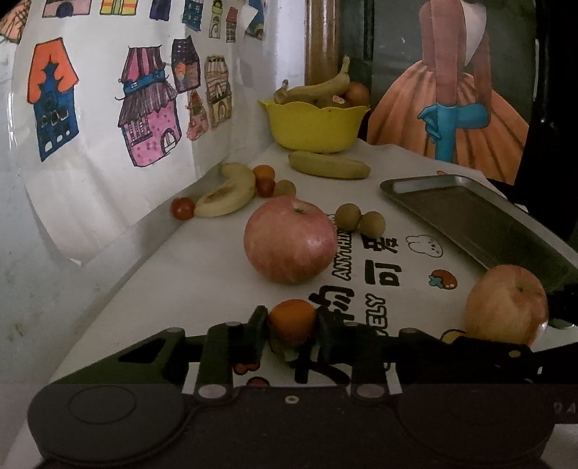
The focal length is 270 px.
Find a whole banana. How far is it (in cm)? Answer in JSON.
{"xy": [329, 165], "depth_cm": 37.4}
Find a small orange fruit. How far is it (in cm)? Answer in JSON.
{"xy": [292, 319], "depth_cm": 13.0}
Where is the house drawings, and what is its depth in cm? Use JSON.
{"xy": [145, 108], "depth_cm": 18.3}
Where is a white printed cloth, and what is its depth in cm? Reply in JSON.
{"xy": [202, 289], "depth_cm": 19.3}
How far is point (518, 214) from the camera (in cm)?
29.0
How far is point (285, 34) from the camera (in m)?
0.478
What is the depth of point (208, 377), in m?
0.066
